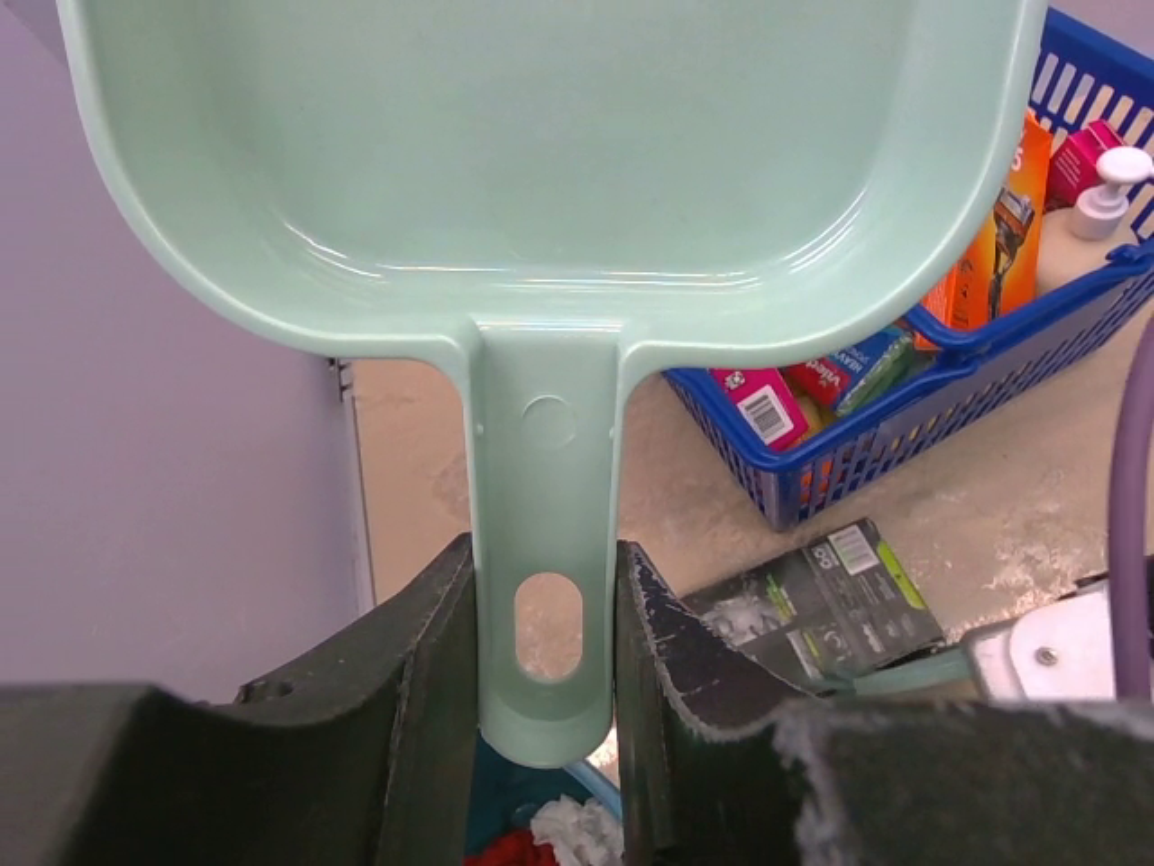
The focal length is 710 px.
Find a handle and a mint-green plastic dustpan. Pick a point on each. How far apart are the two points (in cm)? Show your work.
Handle: pixel (543, 396), depth ~ 12.0 cm
Mint-green plastic dustpan: pixel (554, 202), depth ~ 13.2 cm
Gap in the image plane ~ 3.7 cm
Depth gap = 13.2 - 12.0 = 1.2 cm
Distance = sqrt(gap in the image plane**2 + depth gap**2) = sqrt(3.7**2 + 1.2**2) = 3.9 cm
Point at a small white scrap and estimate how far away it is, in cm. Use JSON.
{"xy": [586, 838], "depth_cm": 47.1}
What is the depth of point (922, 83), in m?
0.116
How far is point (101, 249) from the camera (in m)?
0.467
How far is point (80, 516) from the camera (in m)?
0.377
